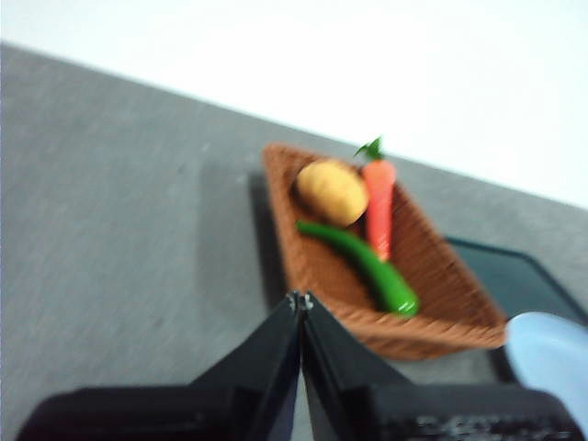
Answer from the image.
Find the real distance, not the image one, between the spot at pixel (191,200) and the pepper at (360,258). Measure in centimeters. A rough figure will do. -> approx 19 centimeters
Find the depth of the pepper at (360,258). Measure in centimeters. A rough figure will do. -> Approximately 42 centimeters.
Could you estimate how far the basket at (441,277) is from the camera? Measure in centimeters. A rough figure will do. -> Its depth is about 42 centimeters.
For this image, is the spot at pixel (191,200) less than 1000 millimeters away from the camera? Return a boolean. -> true
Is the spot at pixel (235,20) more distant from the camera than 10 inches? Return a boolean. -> true
